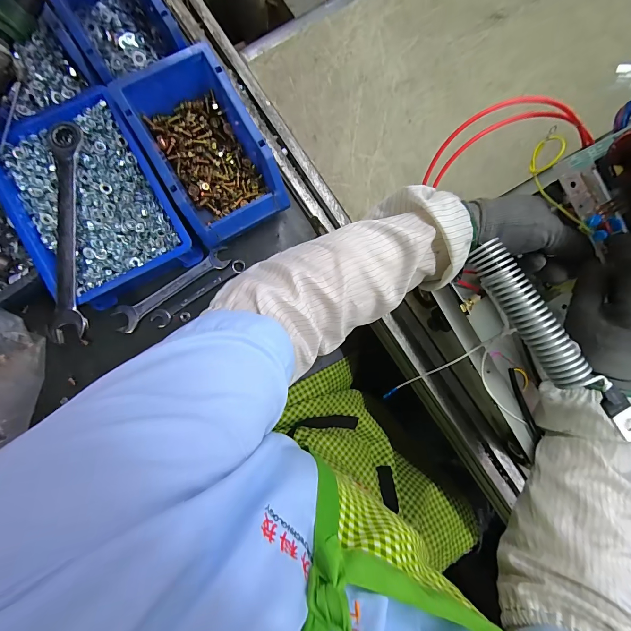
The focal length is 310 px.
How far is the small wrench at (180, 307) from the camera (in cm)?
39.0
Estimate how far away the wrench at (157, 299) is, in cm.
38.3
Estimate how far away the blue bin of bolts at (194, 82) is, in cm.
36.4
